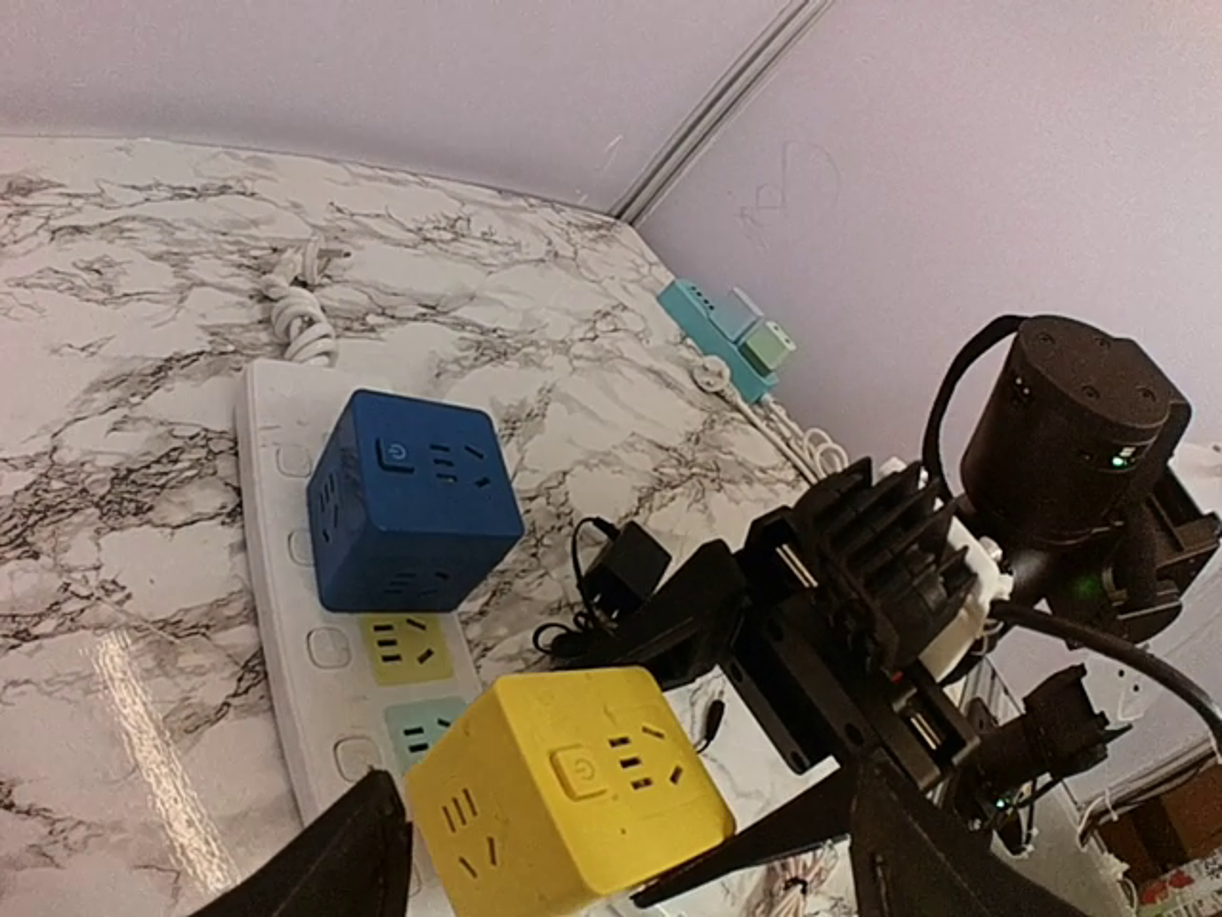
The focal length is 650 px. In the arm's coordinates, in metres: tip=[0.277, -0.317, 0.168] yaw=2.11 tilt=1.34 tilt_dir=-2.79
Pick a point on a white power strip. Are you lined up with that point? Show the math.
White power strip: at (340, 721)
Going straight down, the gripper lands at: (350, 899)
Offset right in the image ≈ -0.023 m
Offset up in the image ≈ 0.056 m
Image right, in the arm's axes = (cos(yaw), sin(yaw)) = (cos(2.11), sin(2.11)) = (-0.513, 0.858)
Image up, in the arm's axes = (-sin(yaw), cos(yaw)) = (-0.858, -0.513)
Move = offset right × image right + offset up × image up = -0.023 × (-0.513, 0.858) + 0.056 × (-0.858, -0.513) = (-0.036, -0.048) m
New position = tip + move = (0.277, -0.317) + (-0.036, -0.048) = (0.241, -0.365) m
Length of the move = √((-0.036)² + (-0.048)²) = 0.060 m
Lined up (within 0.02 m)? 0.060 ≥ 0.02, so no
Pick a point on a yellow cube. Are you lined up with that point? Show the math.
Yellow cube: at (566, 791)
Going straight down, the gripper lands at: (350, 899)
Offset right in the image ≈ 0.014 m
Offset up in the image ≈ 0.018 m
Image right, in the arm's axes = (cos(yaw), sin(yaw)) = (cos(2.11), sin(2.11)) = (-0.513, 0.858)
Image up, in the arm's axes = (-sin(yaw), cos(yaw)) = (-0.858, -0.513)
Move = offset right × image right + offset up × image up = 0.014 × (-0.513, 0.858) + 0.018 × (-0.858, -0.513) = (-0.023, 0.003) m
New position = tip + move = (0.277, -0.317) + (-0.023, 0.003) = (0.254, -0.314) m
Length of the move = √((-0.023)² + 0.003²) = 0.023 m
Lined up (within 0.02 m)? 0.023 ≥ 0.02, so no
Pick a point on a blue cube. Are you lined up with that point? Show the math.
Blue cube: at (413, 507)
Going straight down, the gripper lands at: (350, 899)
Offset right in the image ≈ -0.031 m, after correcting for the viewing angle (in raw pixels, the point is right of the landing spot)
Offset up in the image ≈ 0.108 m
Image right, in the arm's axes = (cos(yaw), sin(yaw)) = (cos(2.11), sin(2.11)) = (-0.513, 0.858)
Image up, in the arm's axes = (-sin(yaw), cos(yaw)) = (-0.858, -0.513)
Move = offset right × image right + offset up × image up = -0.031 × (-0.513, 0.858) + 0.108 × (-0.858, -0.513) = (-0.077, -0.082) m
New position = tip + move = (0.277, -0.317) + (-0.077, -0.082) = (0.200, -0.399) m
Length of the move = √((-0.077)² + (-0.082)²) = 0.112 m
Lined up (within 0.02 m)? 0.112 ≥ 0.02, so no
